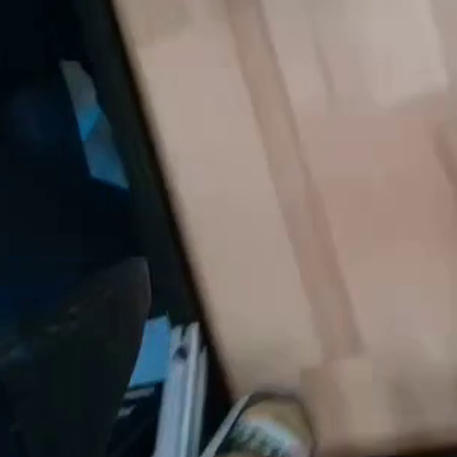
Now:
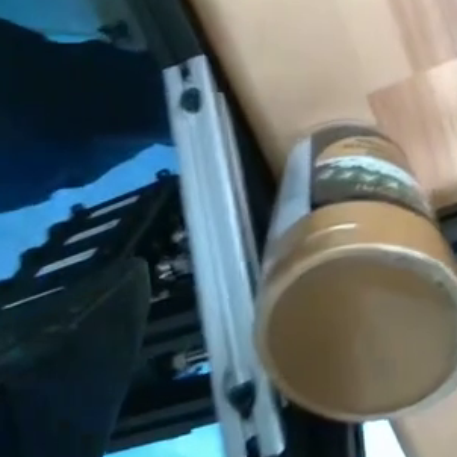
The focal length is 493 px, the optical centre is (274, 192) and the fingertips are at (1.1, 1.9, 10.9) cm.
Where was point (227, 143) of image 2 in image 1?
[196, 390]
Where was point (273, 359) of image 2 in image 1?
out of view
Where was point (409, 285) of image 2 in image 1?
out of view
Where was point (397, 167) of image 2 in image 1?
[294, 438]
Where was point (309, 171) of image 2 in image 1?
[232, 423]
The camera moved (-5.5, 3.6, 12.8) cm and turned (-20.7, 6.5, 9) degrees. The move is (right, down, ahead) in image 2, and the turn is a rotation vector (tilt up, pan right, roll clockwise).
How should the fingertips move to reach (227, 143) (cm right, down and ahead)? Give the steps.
Same point in image 1: (196, 390)
Lens distortion: small
Without the rotation = (196, 390) rotated by (20.7, -6.5, -9) degrees = (162, 218)
Parallax in y = 218 - 143 = 75 px
Pixels from centre = 218 - 192 = 26 px
Depth = (focal length × move down - pixels from centre × move ahead) / parallax = (493 × 3.6 - 26 × 12.8) / 75 = (1774.8 - 332.8) / 75 = 1442 / 75 = 19.2 cm
Right of the camera = (x - centre x) × depth / focal length = (227 - 274) × 19.2 / 493 = -1.8 cm
Down from the camera = (y - centre y) × depth / focal length = (143 - 192) × 19.2 / 493 = -1.9 cm
Offset = (right, down, depth) - fingertips = (-1.8, -1.9, 19.2) - (1.1, 1.9, 10.9) = (-2.9, -3.8, 8.3) cm
Between the fingers? no
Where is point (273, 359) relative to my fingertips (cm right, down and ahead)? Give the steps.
Same point in image 1: out of view, so can't triangulate
Depth ≈ 13.9 cm
Right of the camera = (x - centre x) × depth / focal length = (273 - 274) × 13.9 / 493 = 0.0 cm
Down from the camera = (y - centre y) × depth / focal length = (359 - 192) × 13.9 / 493 = 4.7 cm
Offset = (right, down, depth) - fingertips = (0.0, 4.7, 13.9) - (1.1, 1.9, 10.9) = (-1.1, 2.8, 3.0) cm
Between the fingers? no
